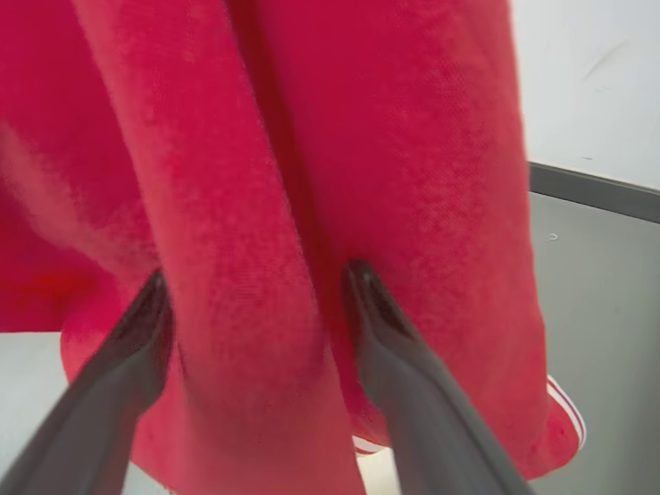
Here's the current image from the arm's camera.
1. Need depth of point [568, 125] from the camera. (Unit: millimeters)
516 mm
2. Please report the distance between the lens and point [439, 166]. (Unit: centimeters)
9.8 cm
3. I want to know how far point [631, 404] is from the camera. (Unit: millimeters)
473 mm
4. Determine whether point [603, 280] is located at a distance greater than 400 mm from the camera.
yep
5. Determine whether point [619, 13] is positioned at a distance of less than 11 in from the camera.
nope
